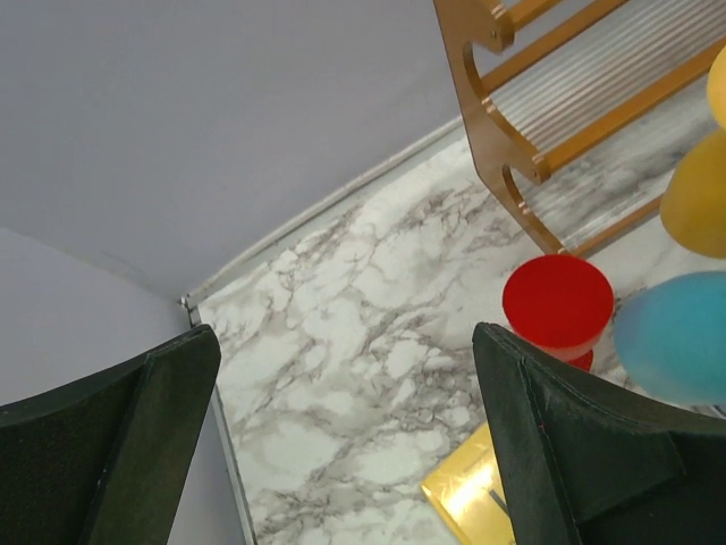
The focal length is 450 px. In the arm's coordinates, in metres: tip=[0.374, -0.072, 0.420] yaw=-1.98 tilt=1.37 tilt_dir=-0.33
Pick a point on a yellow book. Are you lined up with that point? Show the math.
Yellow book: pixel (465, 491)
Where the gripper would land if lowered vertically: (489, 453)
Error right in the picture ≈ -0.028 m
Error up in the picture ≈ -0.037 m
Picture right, in the arm's axes = (cos(yaw), sin(yaw)) = (cos(-1.98), sin(-1.98)) = (-0.398, -0.917)
Picture up, in the arm's axes = (-sin(yaw), cos(yaw)) = (0.917, -0.398)
Move = error right * picture right + error up * picture up = -0.028 * (-0.398, -0.917) + (-0.037) * (0.917, -0.398) = (-0.023, 0.040) m
New position = tip + move = (0.374, -0.072) + (-0.023, 0.040) = (0.351, -0.032) m
Length of the move = sqrt((-0.023)^2 + 0.040^2) = 0.046 m
Lined up (within 0.02 m)? 0.046 >= 0.02, so no
